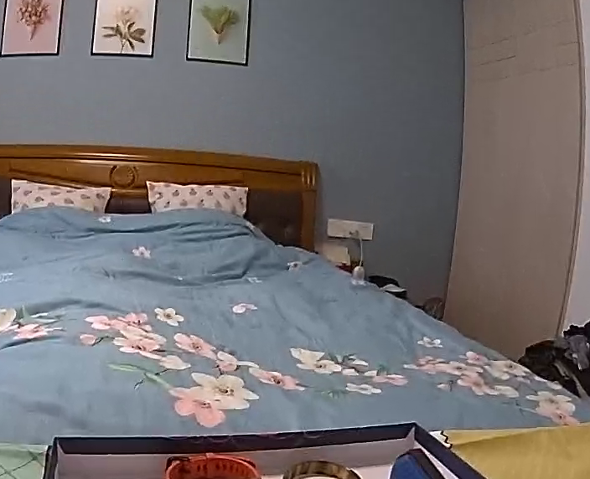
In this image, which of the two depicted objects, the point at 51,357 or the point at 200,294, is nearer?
the point at 51,357

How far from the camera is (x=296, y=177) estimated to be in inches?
97.50

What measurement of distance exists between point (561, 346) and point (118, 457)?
70.04 inches

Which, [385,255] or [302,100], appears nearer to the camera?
[302,100]

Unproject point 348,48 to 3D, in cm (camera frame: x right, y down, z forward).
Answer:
(31.2, -99.9, 257.9)

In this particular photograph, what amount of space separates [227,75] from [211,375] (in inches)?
78.39

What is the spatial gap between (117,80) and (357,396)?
2022mm

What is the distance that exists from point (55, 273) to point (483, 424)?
3.154 ft

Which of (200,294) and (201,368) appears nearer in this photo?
(201,368)

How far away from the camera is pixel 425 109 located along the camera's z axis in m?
2.734

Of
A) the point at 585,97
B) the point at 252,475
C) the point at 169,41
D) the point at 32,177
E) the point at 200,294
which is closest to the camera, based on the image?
the point at 252,475

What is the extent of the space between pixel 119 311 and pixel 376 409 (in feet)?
1.626

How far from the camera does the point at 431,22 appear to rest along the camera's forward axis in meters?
2.706

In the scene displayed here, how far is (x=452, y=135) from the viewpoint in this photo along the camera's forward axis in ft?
9.173

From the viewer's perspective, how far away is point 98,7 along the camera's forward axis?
220.1cm

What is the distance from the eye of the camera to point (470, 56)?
2726 mm

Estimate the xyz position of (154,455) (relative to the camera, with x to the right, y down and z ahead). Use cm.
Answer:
(-9.7, 15.3, 33.5)

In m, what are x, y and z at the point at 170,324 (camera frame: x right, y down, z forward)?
(-0.234, 0.160, 0.947)

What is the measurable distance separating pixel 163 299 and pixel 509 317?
5.978 feet

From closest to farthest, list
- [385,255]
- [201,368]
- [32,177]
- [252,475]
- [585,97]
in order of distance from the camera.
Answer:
[252,475]
[201,368]
[585,97]
[32,177]
[385,255]

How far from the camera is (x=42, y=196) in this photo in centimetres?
200.9

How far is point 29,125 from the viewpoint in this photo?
2.163m

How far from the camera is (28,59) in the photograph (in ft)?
6.989
